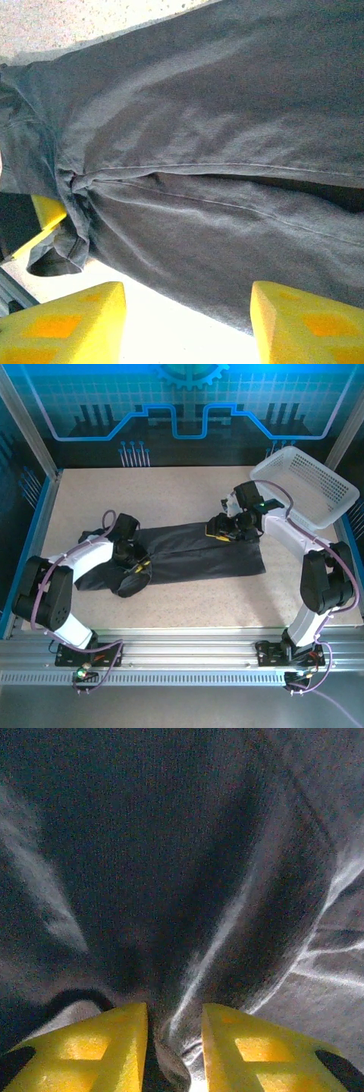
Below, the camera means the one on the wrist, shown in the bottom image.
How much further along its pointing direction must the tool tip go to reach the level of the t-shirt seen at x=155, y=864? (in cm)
Looks like 2.2cm.
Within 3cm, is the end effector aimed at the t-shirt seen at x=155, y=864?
No
